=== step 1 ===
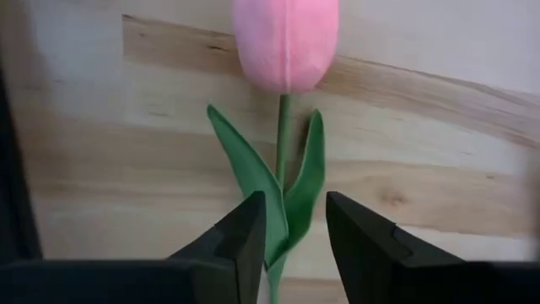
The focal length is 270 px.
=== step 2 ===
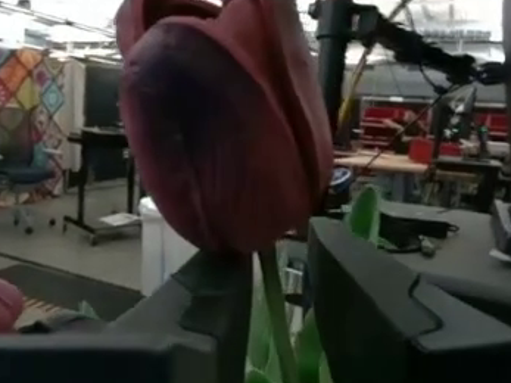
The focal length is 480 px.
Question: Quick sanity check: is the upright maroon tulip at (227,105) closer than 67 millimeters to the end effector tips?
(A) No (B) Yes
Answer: (B)

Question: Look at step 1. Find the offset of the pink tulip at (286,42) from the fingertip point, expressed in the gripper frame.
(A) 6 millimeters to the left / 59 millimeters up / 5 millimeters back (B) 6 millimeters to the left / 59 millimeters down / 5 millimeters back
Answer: (A)

